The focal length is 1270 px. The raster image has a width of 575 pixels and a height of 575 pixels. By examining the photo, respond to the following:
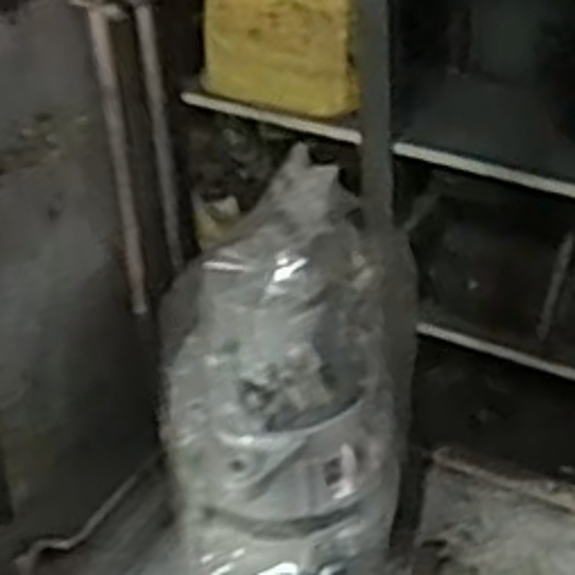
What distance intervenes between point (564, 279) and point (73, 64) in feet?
3.403

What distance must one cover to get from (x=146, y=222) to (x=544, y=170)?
0.900 meters

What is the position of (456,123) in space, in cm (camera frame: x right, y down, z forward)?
(23.0, -22.4, 171.4)

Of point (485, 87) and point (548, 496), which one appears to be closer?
point (548, 496)

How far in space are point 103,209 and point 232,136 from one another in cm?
104.8

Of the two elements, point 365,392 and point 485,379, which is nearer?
point 365,392

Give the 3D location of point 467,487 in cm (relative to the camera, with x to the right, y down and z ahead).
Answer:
(12.5, 13.8, 88.7)

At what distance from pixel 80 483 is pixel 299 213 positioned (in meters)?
0.284

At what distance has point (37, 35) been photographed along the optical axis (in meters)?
0.715

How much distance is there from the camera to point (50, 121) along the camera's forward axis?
0.741m

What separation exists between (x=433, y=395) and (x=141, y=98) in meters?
1.202

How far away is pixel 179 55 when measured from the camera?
174.8 centimetres

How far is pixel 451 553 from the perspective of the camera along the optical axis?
83.9 cm

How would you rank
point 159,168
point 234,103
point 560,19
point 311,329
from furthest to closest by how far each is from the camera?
point 234,103
point 560,19
point 159,168
point 311,329

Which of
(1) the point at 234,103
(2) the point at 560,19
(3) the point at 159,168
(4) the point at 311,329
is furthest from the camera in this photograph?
(1) the point at 234,103

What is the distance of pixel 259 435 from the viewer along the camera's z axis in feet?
2.340

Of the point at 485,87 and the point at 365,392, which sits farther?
the point at 485,87

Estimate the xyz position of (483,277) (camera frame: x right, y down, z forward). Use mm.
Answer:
(269, -14, 1739)

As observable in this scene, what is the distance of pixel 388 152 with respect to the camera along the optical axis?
1615 millimetres

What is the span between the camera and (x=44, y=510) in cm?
82.7

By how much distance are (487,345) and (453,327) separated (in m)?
0.054

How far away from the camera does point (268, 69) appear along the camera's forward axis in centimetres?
166.0

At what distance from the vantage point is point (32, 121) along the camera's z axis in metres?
0.731
